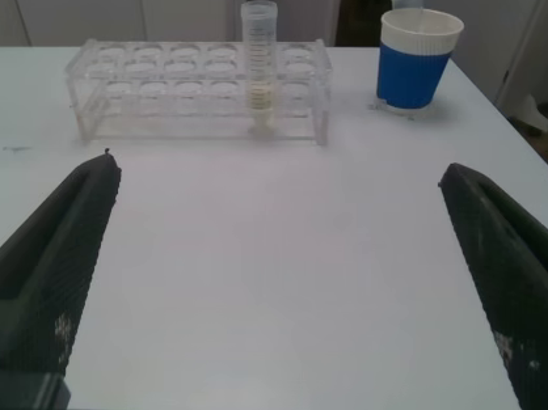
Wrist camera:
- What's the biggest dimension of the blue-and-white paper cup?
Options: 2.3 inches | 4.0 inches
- 4.0 inches
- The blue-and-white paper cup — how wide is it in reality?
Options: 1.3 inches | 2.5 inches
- 2.5 inches
